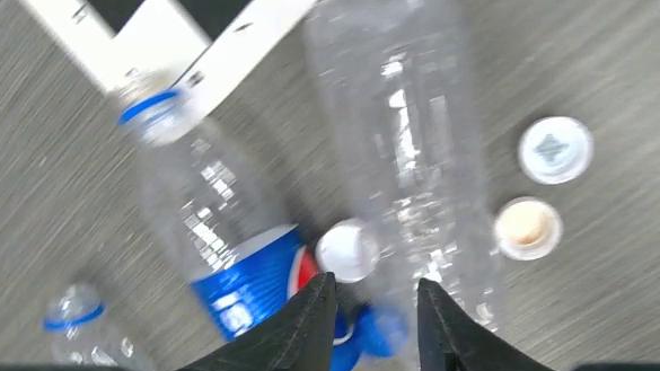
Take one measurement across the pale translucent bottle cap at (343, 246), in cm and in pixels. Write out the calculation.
Real size ≈ 3.1 cm
Opposite edges: (327, 231), (370, 273)
Size in pixels = √((370 − 327)² + (273 − 231)²) = 60 px
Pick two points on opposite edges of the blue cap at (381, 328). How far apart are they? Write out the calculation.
Real size ≈ 2.9 cm
Opposite edges: (380, 357), (383, 307)
Size in pixels = √((383 − 380)² + (357 − 307)²) = 50 px
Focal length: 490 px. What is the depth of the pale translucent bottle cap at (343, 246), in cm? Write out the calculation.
Depth = focal length × real size ÷ size in pixels = 490 × 3.1 ÷ 60 = 25.3 cm
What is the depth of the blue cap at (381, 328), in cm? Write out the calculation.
Depth = focal length × real size ÷ size in pixels = 490 × 2.9 ÷ 50 = 28.4 cm
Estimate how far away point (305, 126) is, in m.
0.25
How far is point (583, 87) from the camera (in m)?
0.22
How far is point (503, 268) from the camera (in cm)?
25.8
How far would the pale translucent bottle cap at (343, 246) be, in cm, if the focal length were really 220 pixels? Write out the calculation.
Depth = focal length × real size ÷ size in pixels = 220 × 3.1 ÷ 60 = 11.4 cm
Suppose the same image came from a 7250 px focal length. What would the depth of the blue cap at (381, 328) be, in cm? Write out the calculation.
Depth = focal length × real size ÷ size in pixels = 7250 × 2.9 ÷ 50 = 420.5 cm
